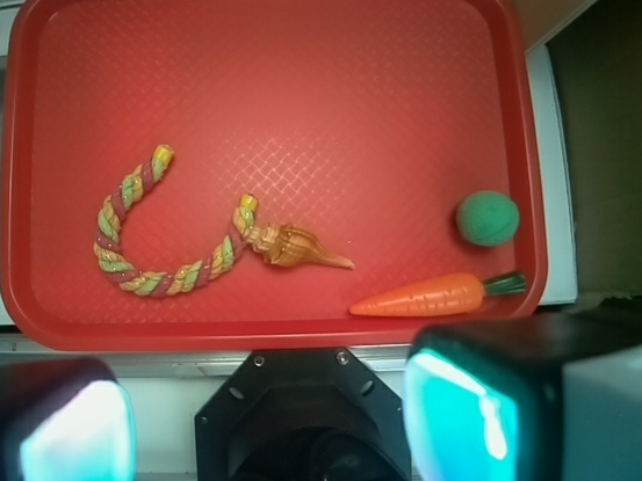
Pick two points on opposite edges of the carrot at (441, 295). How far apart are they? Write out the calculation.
Physical size ≈ 13.3 cm
Edge pixels: (351, 306), (525, 285)
Size in the image = √((525 − 351)² + (306 − 285)²) = 175 px
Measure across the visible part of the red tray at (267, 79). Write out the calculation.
Physical size ≈ 42.5 cm
Edge pixels: (2, 157), (538, 157)
Size in the image = 538 − 2 = 536 px
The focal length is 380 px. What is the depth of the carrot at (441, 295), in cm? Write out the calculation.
Distance from the camera = focal length × physical size ÷ size in the image = 380 × 13.3 ÷ 175 = 28.9 cm
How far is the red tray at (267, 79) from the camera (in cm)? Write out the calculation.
Distance from the camera = focal length × physical size ÷ size in the image = 380 × 42.5 ÷ 536 = 30.1 cm
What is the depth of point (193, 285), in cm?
29.6
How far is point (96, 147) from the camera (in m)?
0.311
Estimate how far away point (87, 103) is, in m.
0.314
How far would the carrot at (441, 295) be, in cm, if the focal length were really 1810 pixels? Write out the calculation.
Distance from the camera = focal length × physical size ÷ size in the image = 1810 × 13.3 ÷ 175 = 137.6 cm
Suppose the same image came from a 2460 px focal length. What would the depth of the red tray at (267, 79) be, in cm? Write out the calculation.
Distance from the camera = focal length × physical size ÷ size in the image = 2460 × 42.5 ÷ 536 = 195.1 cm
